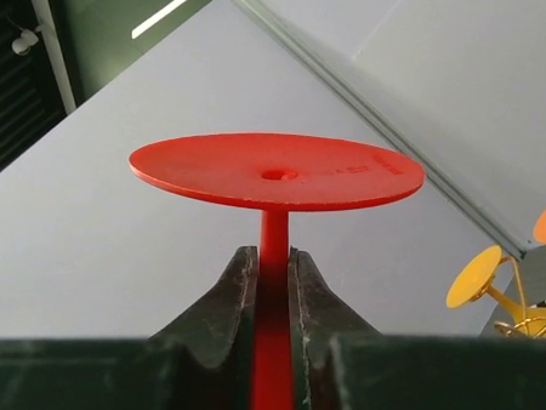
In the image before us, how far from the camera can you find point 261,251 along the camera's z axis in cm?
12.9

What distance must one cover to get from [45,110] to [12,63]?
1.243 ft

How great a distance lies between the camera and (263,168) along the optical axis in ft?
0.396

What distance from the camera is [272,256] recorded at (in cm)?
12.7

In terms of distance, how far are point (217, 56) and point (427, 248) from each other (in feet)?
2.098

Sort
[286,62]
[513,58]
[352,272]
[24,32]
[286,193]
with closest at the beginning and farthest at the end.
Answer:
1. [286,193]
2. [513,58]
3. [352,272]
4. [286,62]
5. [24,32]

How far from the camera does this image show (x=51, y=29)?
283.8 cm

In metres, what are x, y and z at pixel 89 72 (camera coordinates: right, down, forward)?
(-1.262, -0.913, 3.278)

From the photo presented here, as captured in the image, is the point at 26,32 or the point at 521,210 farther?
the point at 26,32

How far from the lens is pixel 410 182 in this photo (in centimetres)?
11.4

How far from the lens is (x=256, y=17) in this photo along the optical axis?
1.091m

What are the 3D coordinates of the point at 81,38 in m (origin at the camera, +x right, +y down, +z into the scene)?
(-1.202, -1.051, 3.000)

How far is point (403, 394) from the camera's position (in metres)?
0.032

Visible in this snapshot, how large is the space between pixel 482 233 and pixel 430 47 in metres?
0.481

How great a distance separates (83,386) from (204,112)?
1.021 metres

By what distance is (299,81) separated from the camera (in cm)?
109.8

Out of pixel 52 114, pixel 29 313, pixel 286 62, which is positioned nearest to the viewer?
pixel 29 313

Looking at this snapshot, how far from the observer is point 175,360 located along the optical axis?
41 mm

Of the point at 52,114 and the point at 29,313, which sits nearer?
the point at 29,313

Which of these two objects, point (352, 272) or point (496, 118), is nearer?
point (496, 118)

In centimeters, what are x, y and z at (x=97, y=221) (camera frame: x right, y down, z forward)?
(-33.0, 3.1, 90.3)

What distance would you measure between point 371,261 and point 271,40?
556mm

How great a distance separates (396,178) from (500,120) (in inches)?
34.56
